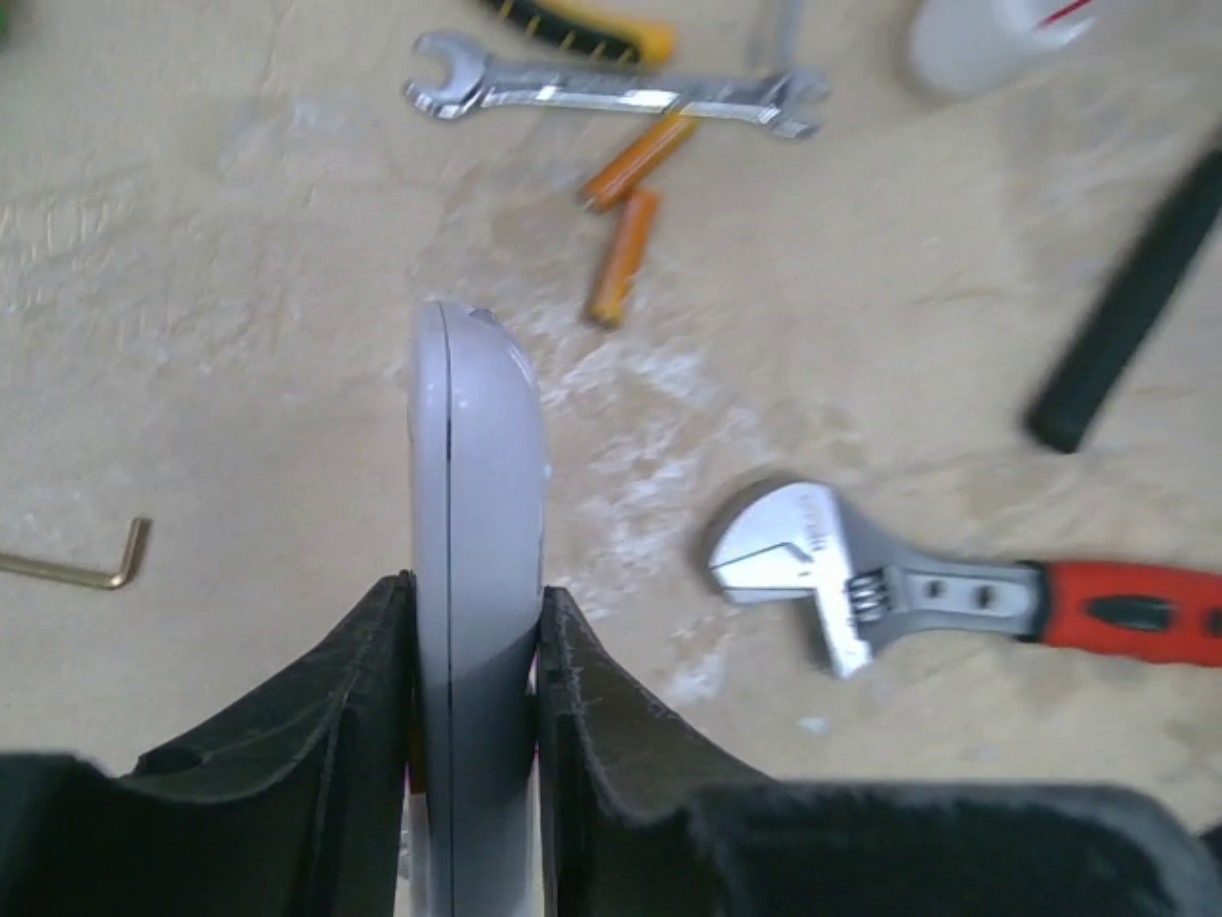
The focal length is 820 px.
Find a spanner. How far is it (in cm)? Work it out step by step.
Location: (489, 81)
Endpoints: (447, 75), (808, 113)
Size in pixels = sqrt((808 - 447)**2 + (113 - 75)**2) = 363 px
Physical size ~ 11.9 cm
Distance from the camera = focal length * physical size / size in pixels = 820 * 11.9 / 363 = 26.9 cm
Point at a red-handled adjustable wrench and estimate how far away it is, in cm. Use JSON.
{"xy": [799, 549], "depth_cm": 26.3}
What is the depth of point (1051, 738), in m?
0.306
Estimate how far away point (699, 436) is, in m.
0.270
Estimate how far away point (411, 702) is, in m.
0.124
